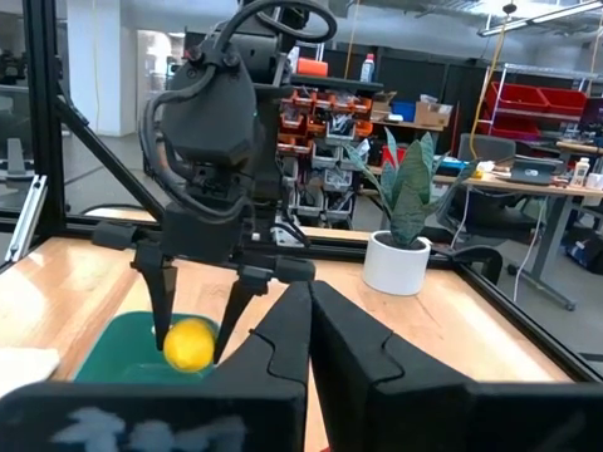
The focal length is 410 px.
[request] Guess how far the spot at pixel [461, 123] is from the lens. No need to be exact.
[reply] ~429 cm
[request] Please report how much more distance separates the camera from the spot at pixel [300, 113] than from the spot at pixel [121, 312]. No need to be exact.
[reply] ~177 cm
[request] I want to know how far the spot at pixel [498, 348] is from the camera. No need to be exact.
[reply] ~53 cm
[request] Farther one, the spot at pixel [117, 167] or the spot at pixel [24, 298]?
[reply] the spot at pixel [117, 167]
[request] Estimate the distance between the camera and the spot at pixel [92, 353]. No need to be exact.
[reply] ~33 cm
